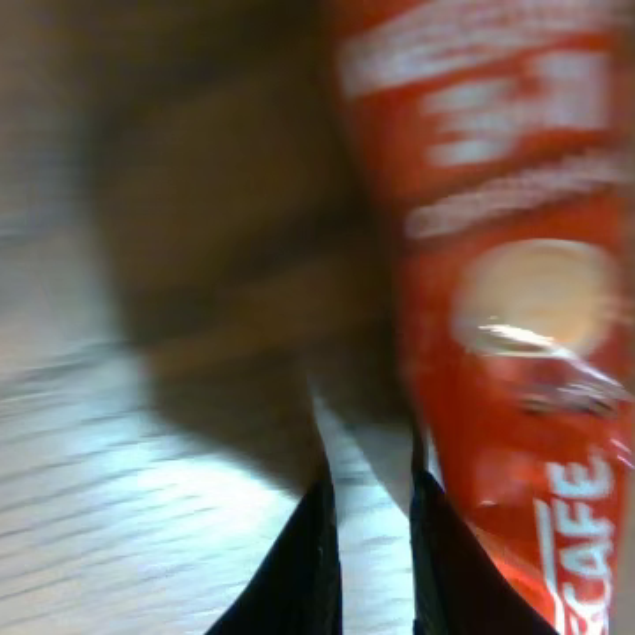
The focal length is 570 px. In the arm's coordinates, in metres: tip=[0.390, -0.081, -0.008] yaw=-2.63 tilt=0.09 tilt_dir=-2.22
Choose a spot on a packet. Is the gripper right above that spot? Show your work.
Packet: pixel (487, 80)
Going straight down, the gripper lands at: (355, 509)
Offset right in the image: about 0.014 m
Offset up in the image: about 0.069 m
Image right, in the arm's axes = (cos(yaw), sin(yaw)) = (cos(-2.63), sin(-2.63)) = (-0.872, -0.490)
Image up, in the arm's axes = (-sin(yaw), cos(yaw)) = (0.490, -0.872)
Move = offset right * image right + offset up * image up = 0.014 * (-0.872, -0.490) + 0.069 * (0.490, -0.872) = (0.022, -0.067) m
New position = tip + move = (0.390, -0.081) + (0.022, -0.067) = (0.412, -0.148) m
Distance to move = sqrt(0.022^2 + (-0.067)^2) = 0.071 m
Lined up (within 0.02 m)? 0.071 >= 0.02, so no
